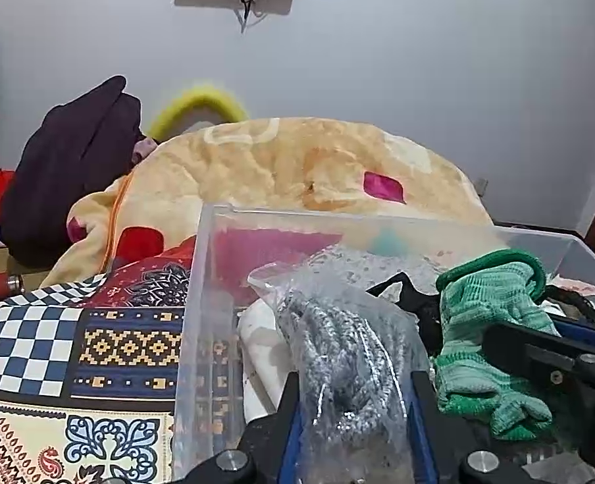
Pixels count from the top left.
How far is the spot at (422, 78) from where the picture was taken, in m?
~1.499 m.
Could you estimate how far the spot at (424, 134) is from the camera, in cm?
~163.8 cm.
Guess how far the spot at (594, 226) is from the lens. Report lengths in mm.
~1941 mm.
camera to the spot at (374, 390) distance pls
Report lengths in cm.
~10.9 cm.
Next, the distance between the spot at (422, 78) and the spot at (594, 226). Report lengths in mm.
~1442 mm.
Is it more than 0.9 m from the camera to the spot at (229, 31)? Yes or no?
Yes.
